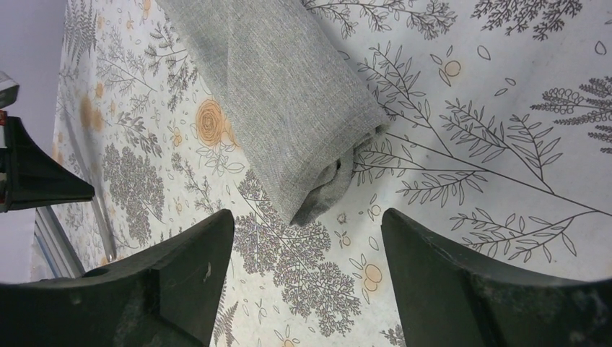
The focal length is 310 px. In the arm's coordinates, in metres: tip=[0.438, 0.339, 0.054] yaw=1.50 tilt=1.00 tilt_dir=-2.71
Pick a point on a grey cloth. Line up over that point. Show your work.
Grey cloth: at (304, 113)
Where the gripper would land: (354, 204)
Offset right in the image ≈ -0.017 m
Offset up in the image ≈ 0.052 m
Image right, in the arm's axes = (cos(yaw), sin(yaw)) = (cos(1.50), sin(1.50)) = (0.071, 0.997)
Image up, in the arm's axes = (-sin(yaw), cos(yaw)) = (-0.997, 0.071)
Move = offset right × image right + offset up × image up = -0.017 × (0.071, 0.997) + 0.052 × (-0.997, 0.071) = (-0.053, -0.013) m
New position = tip + move = (0.438, 0.339) + (-0.053, -0.013) = (0.385, 0.326) m
Length of the move = √((-0.053)² + (-0.013)²) = 0.055 m
Already lined up (within 0.02 m)? 0.055 ≥ 0.02, so no
